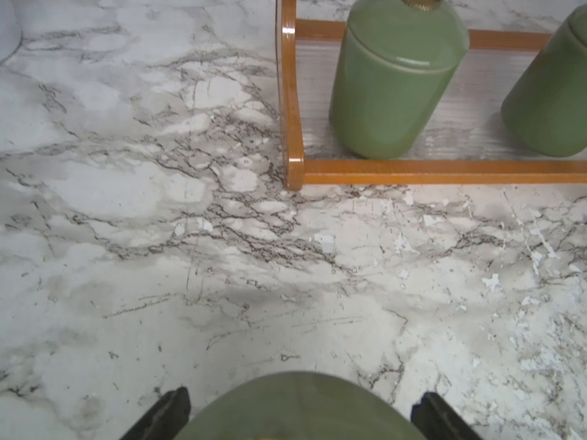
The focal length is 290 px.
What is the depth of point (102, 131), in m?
0.234
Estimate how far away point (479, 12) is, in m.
0.371
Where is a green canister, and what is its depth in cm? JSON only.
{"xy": [407, 41], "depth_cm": 15.7}
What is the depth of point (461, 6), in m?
0.374
